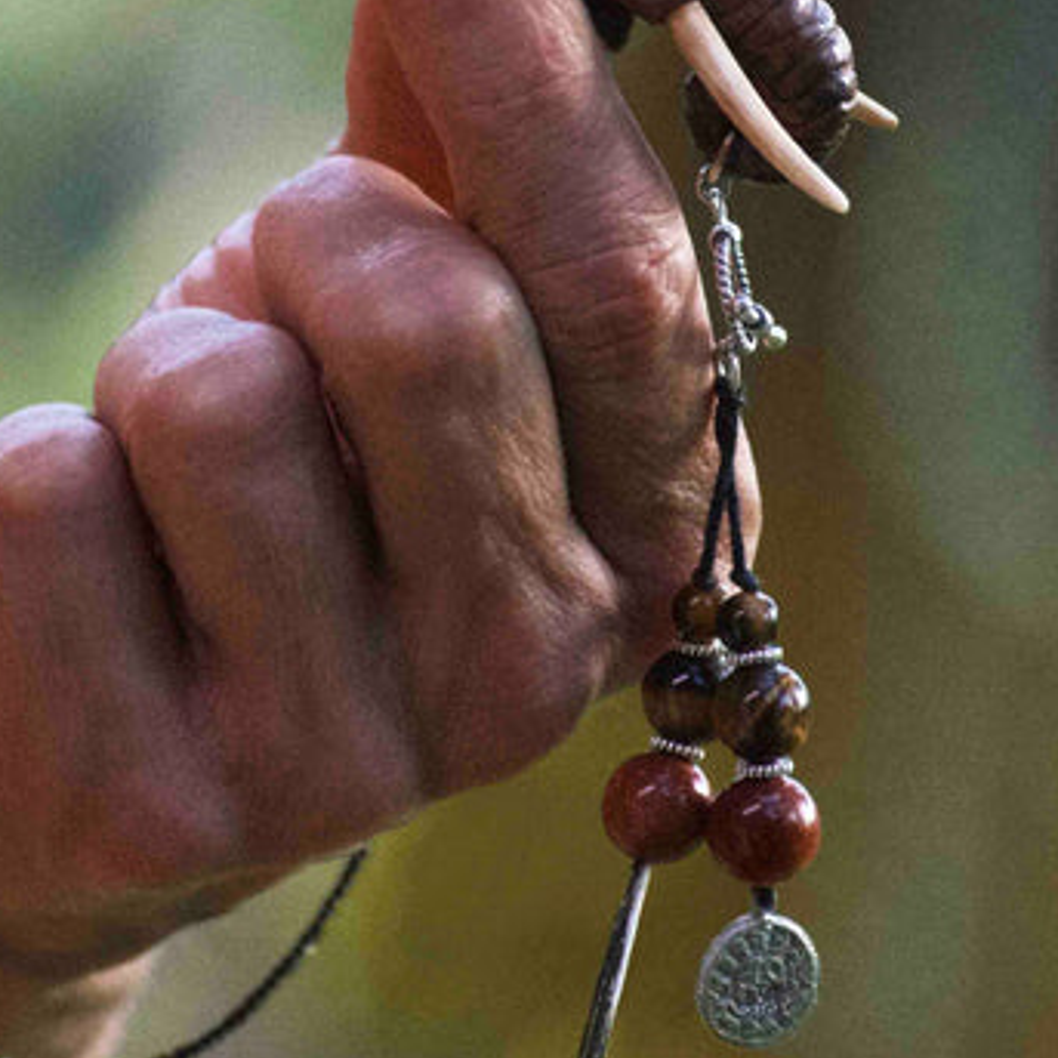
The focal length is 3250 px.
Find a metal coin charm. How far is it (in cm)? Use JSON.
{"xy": [757, 979], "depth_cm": 29.9}
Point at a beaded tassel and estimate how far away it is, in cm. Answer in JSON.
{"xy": [677, 788], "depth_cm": 30.3}
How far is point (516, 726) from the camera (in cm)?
29.9
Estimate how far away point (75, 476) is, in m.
0.305
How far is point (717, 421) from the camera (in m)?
0.301
